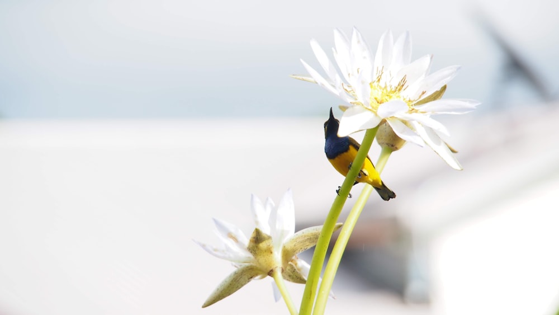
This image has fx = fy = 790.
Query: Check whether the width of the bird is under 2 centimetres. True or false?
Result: false
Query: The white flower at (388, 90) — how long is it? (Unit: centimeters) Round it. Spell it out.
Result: eighteen centimetres
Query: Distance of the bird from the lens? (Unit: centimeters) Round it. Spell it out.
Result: seventy-five centimetres
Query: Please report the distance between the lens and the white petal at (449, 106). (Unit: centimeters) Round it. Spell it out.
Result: sixty-eight centimetres
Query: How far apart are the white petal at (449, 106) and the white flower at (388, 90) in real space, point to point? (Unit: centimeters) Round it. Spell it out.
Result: eight centimetres
